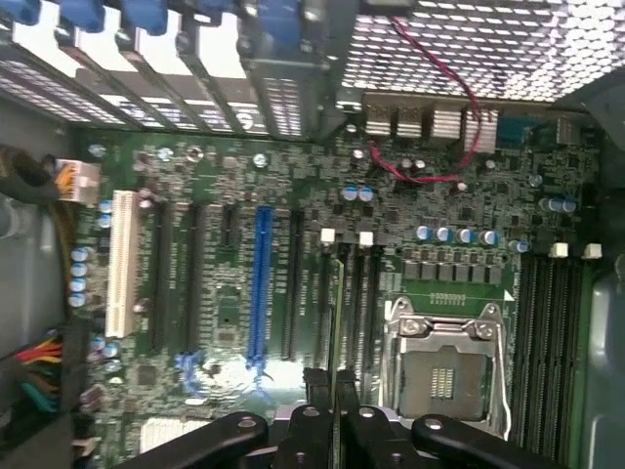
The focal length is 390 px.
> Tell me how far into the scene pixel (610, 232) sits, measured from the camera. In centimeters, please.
22.7 centimeters
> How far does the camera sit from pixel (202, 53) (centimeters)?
12.9 centimeters
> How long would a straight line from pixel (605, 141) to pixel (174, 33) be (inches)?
10.0 inches
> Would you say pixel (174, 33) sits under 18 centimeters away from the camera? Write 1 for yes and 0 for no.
1
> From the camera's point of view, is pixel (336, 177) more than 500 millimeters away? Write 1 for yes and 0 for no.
0
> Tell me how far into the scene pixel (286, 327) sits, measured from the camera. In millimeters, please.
236 millimeters
